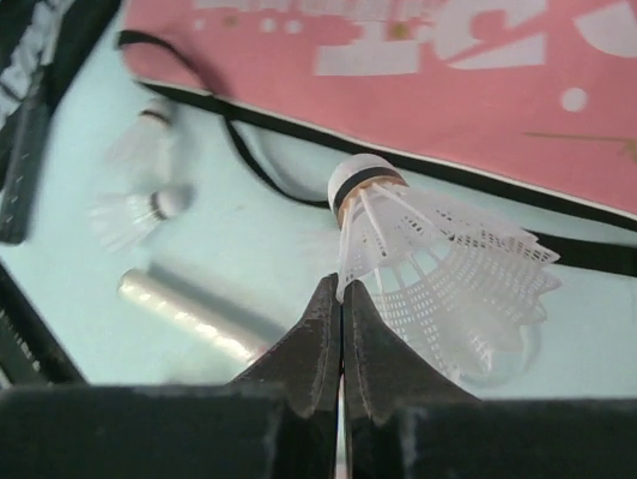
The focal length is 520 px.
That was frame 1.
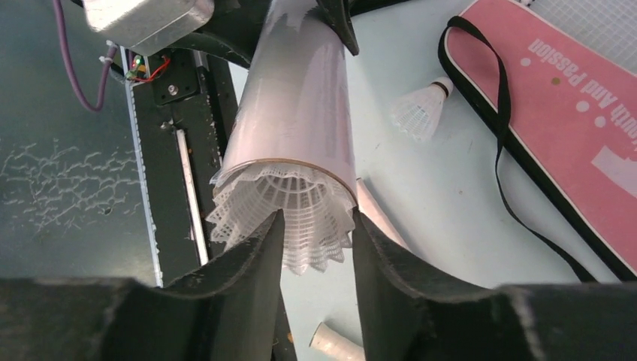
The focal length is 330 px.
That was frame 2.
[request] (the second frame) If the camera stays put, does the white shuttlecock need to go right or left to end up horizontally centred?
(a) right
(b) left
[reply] (b)
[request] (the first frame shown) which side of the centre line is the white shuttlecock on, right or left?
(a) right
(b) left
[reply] (b)
